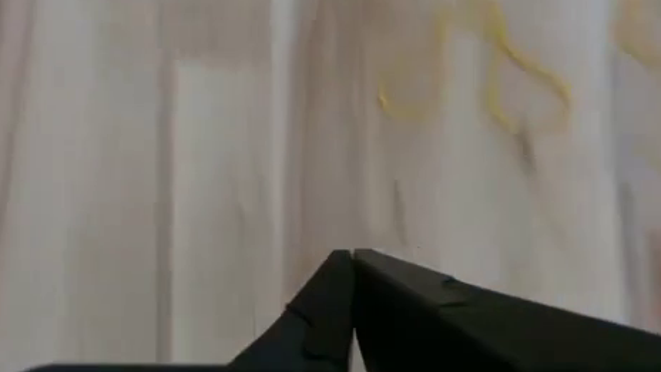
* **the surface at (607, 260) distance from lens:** 24.3 centimetres
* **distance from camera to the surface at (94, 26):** 19.8 centimetres
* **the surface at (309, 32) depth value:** 21.9 centimetres
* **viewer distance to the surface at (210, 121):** 20.5 centimetres
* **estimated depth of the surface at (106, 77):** 19.7 centimetres
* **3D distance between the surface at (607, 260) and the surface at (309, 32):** 19.0 centimetres
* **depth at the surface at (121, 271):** 19.1 centimetres
